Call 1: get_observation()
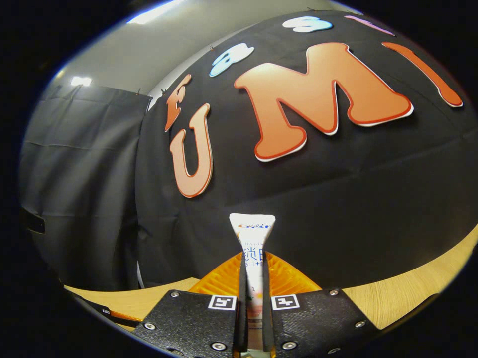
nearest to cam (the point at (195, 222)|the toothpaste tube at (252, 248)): The toothpaste tube at (252, 248)
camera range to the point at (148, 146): 30.2 inches
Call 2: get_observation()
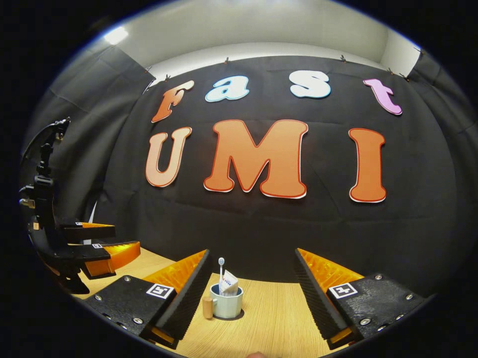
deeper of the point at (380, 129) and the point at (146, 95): The point at (146, 95)
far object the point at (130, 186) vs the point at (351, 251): The point at (130, 186)
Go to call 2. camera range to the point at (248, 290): 16.0 inches
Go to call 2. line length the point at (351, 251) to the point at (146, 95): 60.8 inches
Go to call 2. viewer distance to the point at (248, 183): 20.7 inches
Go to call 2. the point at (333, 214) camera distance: 16.5 inches
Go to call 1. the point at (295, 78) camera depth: 10.8 inches
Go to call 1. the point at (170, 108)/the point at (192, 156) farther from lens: The point at (170, 108)
